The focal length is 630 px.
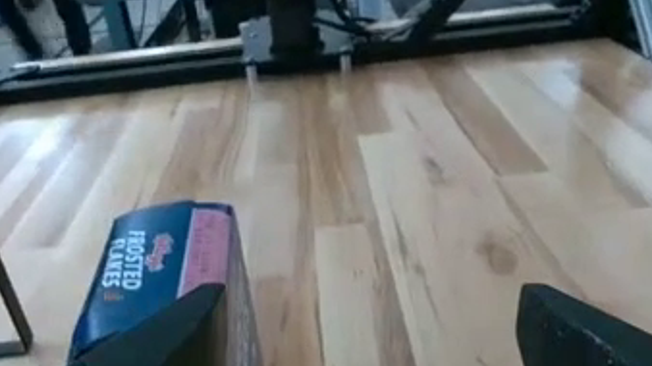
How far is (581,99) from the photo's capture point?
57.6 cm

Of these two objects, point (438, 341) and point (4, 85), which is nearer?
point (438, 341)

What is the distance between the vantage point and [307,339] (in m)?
0.33

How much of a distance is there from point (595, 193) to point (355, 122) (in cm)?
22.9

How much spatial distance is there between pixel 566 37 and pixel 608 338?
730 mm

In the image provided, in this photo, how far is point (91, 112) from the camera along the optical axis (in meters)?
0.68

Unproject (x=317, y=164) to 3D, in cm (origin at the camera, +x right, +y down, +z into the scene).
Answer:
(-0.7, -1.5, 51.1)

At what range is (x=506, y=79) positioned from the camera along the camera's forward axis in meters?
0.64

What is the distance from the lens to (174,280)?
166 millimetres

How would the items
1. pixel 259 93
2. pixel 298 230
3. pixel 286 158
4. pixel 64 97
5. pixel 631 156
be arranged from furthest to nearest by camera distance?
pixel 64 97 → pixel 259 93 → pixel 286 158 → pixel 631 156 → pixel 298 230

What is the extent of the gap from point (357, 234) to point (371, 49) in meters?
0.37

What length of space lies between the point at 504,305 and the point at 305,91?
1.295 ft

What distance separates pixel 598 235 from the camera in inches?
15.08

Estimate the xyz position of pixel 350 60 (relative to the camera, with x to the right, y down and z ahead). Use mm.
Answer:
(28, -141, 729)

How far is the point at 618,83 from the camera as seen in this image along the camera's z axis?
0.60 meters

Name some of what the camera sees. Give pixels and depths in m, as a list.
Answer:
- box (139, 270): 0.171 m

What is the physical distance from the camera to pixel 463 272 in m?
0.36

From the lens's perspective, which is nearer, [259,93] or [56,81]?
[259,93]
